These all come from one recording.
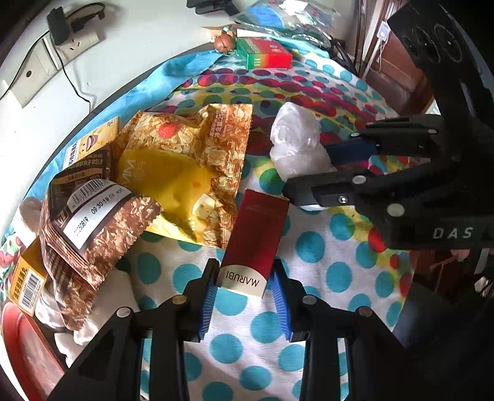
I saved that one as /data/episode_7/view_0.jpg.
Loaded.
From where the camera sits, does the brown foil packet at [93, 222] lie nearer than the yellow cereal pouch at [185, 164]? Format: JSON {"result": true}
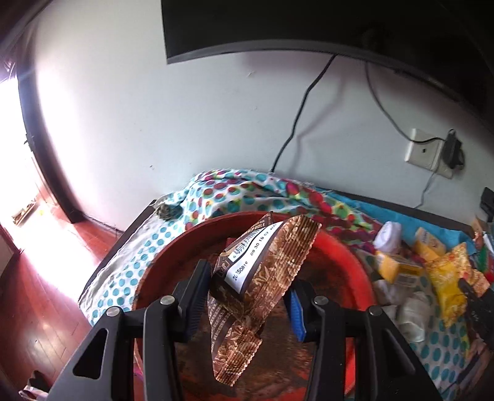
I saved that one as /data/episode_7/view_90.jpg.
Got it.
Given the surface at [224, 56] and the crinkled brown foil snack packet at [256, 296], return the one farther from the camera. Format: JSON {"result": "surface at [224, 56]"}
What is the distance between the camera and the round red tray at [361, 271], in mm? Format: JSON {"result_mm": 221}
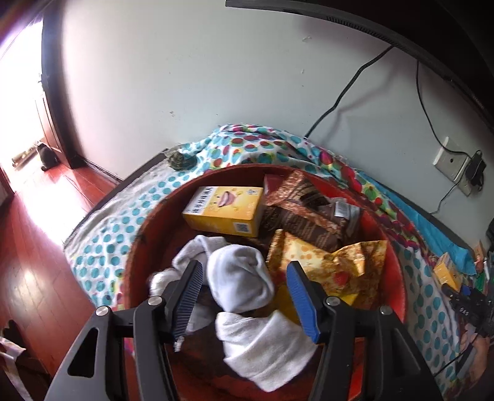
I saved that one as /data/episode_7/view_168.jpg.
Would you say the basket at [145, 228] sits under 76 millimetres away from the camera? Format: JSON {"result": false}
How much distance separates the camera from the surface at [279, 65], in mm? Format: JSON {"result_mm": 311}
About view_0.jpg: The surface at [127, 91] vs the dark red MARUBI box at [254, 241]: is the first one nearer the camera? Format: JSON {"result": false}
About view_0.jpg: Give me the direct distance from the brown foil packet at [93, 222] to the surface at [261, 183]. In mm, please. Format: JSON {"result_mm": 123}
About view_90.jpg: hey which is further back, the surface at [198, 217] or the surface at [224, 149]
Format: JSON {"result": "surface at [224, 149]"}
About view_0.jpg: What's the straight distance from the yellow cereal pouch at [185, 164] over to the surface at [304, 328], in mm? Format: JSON {"result_mm": 124}
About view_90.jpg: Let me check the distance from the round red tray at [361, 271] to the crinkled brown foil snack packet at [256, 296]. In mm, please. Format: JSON {"result_mm": 211}
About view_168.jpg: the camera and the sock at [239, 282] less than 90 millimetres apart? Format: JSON {"result": false}
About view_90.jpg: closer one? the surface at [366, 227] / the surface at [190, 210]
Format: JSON {"result": "surface at [366, 227]"}
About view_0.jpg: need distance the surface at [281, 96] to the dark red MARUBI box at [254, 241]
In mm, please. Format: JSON {"result_mm": 179}
